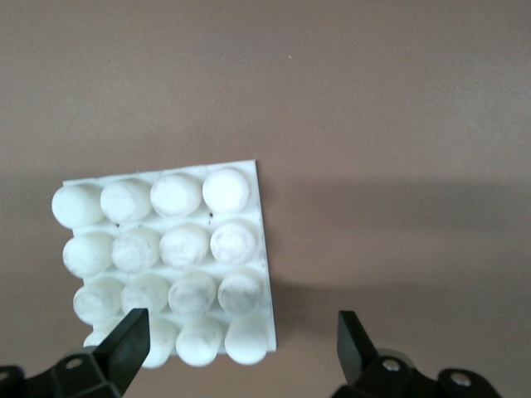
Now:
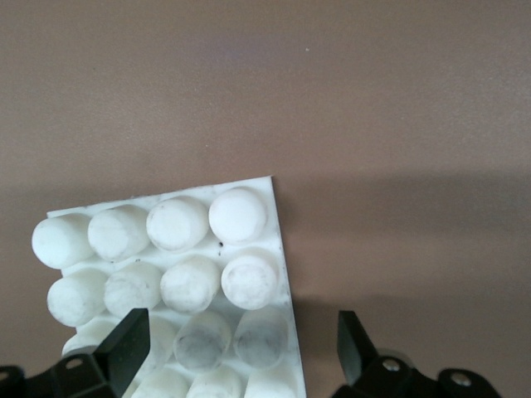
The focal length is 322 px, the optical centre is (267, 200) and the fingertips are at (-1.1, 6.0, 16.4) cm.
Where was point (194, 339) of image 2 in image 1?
[186, 290]
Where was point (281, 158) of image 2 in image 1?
[264, 146]
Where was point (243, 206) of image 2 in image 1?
[231, 182]
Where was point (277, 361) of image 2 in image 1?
[253, 310]
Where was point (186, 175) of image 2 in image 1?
[184, 155]
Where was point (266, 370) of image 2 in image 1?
[244, 317]
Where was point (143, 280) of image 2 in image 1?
[145, 241]
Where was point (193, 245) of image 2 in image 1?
[188, 213]
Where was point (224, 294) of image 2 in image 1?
[212, 254]
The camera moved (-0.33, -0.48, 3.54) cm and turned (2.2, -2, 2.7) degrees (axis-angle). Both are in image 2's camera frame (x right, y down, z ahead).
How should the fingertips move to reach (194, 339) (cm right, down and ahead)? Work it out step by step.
Match in image 1: (186, 290)
Lens distortion: small
Corrected for the turn = (186, 290) rotated by (-2.2, 2, -2.7) degrees = (202, 306)
Parallax in y = 306 − 339 = -33 px
Pixels from centre = 306 − 200 = 106 px
Depth = (focal length × move down − pixels from centre × move ahead) ÷ parallax = (322 × (-0.48) − 106 × 3.54) ÷ (-33) = (-154.56 − 375.24) ÷ (-33) = -529.8 ÷ (-33) = 16.1 cm
Right of the camera = (x − centre x) × depth ÷ focal length = (194 − 267) × 16.1 ÷ 322 = -3.7 cm
Down from the camera = (y − centre y) × depth ÷ focal length = (339 − 200) × 16.1 ÷ 322 = 7.0 cm
From the fingertips = (right, down, depth) − fingertips = (-3.7, 7.0, 16.1) − (-1.1, 6.0, 16.4) = (-2.6, 1.0, -0.3) cm
Between the fingers? maybe
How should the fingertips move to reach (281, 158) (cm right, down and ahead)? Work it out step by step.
Match in image 1: (264, 146)
Lens distortion: small
Corrected for the turn = (264, 146) rotated by (-2.2, 2, -2.7) degrees = (273, 159)
Parallax in x = 273 − 281 = -8 px, too small to triangulate
Depth by eye ≈ 16.3 cm
Right of the camera = (x − centre x) × depth ÷ focal length = (281 − 267) × 16.3 ÷ 322 = 0.7 cm
Down from the camera = (y − centre y) × depth ÷ focal length = (158 − 200) × 16.3 ÷ 322 = -2.1 cm
From the fingertips = (right, down, depth) − fingertips = (0.7, -2.1, 16.3) − (-1.1, 6.0, 16.4) = (1.8, -8.1, -0.1) cm
Between the fingers? no
